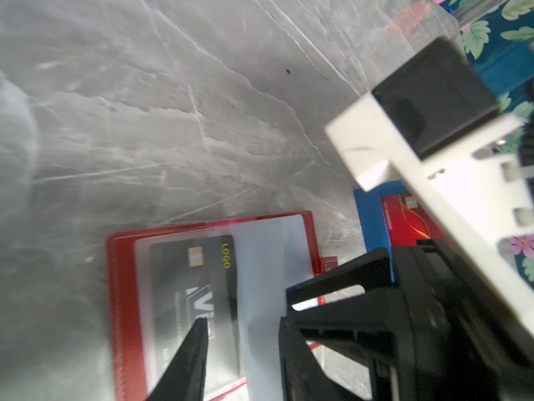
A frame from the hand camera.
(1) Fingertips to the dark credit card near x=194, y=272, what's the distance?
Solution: 6.5 cm
